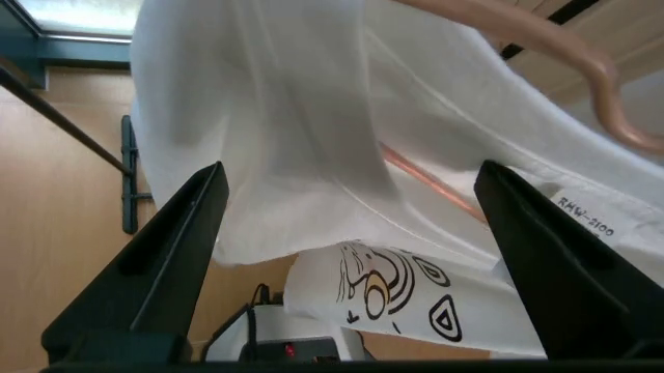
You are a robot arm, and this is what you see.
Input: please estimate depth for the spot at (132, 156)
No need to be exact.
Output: 113 cm.
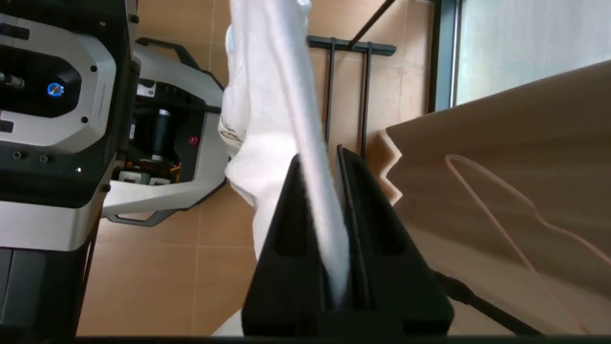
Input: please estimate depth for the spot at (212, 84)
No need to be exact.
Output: 99 cm.
